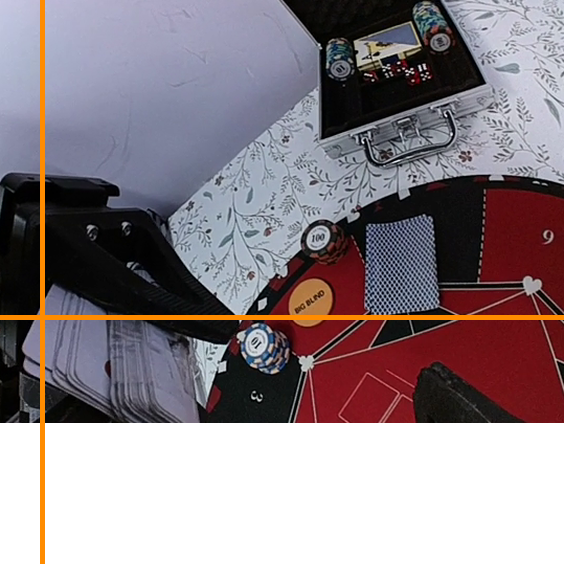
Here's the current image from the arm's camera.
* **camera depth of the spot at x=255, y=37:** 50.0 centimetres
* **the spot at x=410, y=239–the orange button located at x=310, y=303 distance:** 11.4 centimetres
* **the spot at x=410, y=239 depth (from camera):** 31.1 centimetres
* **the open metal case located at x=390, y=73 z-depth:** 41.4 centimetres
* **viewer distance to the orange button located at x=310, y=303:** 33.9 centimetres
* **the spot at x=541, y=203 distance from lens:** 25.2 centimetres
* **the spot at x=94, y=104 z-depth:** 47.7 centimetres
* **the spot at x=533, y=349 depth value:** 20.7 centimetres
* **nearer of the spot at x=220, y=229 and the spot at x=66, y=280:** the spot at x=66, y=280
